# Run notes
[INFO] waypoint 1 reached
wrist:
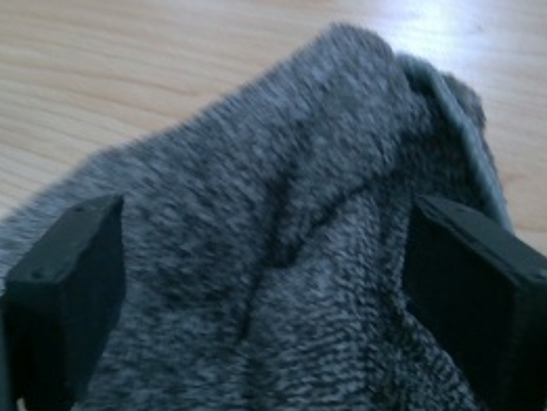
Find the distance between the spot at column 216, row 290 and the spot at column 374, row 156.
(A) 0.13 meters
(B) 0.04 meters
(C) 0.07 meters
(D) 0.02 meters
(C) 0.07 meters
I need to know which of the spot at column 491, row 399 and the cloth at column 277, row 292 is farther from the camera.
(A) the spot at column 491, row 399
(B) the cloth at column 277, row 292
(B) the cloth at column 277, row 292
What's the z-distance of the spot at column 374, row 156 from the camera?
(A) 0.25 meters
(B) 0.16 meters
(B) 0.16 meters
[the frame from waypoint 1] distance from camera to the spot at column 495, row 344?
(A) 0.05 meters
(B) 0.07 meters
(B) 0.07 meters
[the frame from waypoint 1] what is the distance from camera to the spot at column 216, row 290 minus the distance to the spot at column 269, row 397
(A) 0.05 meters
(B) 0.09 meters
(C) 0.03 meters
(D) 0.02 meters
(C) 0.03 meters
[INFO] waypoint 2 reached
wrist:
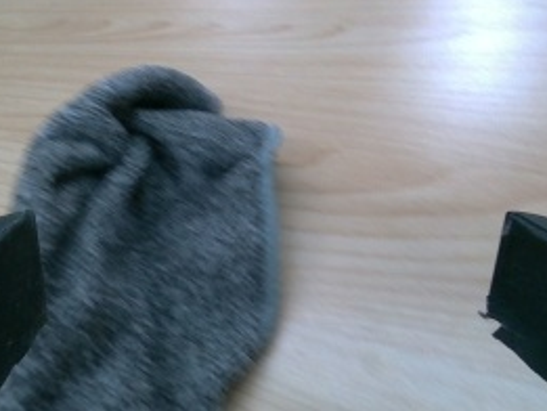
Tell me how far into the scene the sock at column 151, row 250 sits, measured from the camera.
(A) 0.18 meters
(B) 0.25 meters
(A) 0.18 meters
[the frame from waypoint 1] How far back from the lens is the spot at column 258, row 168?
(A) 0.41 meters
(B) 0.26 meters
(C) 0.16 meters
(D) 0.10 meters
(C) 0.16 meters
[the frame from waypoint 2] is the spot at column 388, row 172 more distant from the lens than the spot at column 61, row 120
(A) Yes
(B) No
(A) Yes
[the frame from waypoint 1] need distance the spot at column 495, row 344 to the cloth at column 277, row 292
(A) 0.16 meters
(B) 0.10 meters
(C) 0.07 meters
(C) 0.07 meters
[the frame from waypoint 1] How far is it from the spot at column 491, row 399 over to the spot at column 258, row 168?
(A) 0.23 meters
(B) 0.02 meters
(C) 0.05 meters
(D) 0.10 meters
(D) 0.10 meters
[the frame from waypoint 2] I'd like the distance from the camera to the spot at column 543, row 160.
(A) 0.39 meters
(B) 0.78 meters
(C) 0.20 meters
(C) 0.20 meters
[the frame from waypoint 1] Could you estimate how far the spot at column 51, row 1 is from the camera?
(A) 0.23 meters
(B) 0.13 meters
(A) 0.23 meters
